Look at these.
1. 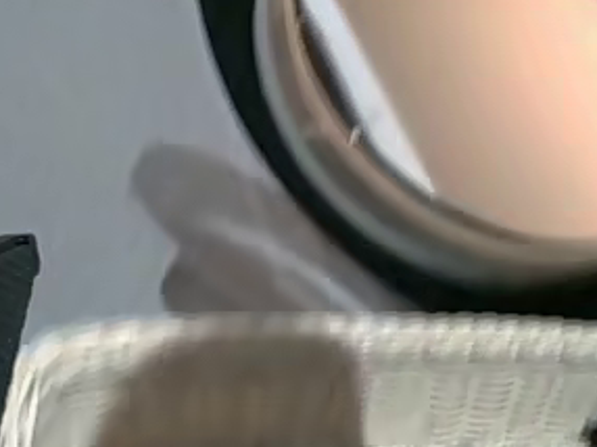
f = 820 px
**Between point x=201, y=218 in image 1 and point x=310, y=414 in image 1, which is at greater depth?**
Point x=201, y=218 in image 1 is deeper.

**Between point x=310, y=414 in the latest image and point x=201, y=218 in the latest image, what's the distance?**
Best guess: 535 mm.

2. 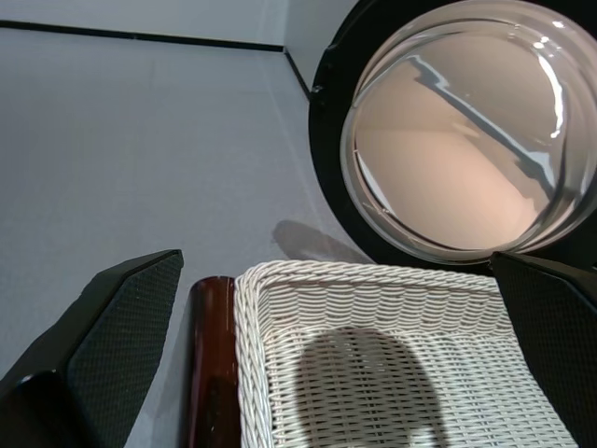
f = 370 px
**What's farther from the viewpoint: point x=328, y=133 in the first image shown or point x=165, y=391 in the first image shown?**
Point x=328, y=133 in the first image shown lies farther out.

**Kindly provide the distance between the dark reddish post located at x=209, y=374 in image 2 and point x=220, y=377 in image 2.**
Approximately 10 mm.

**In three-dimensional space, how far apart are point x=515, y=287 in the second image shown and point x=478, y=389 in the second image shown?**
That's roughly 280 mm.

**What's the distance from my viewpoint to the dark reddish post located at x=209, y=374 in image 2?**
Somewhere near 252 mm.

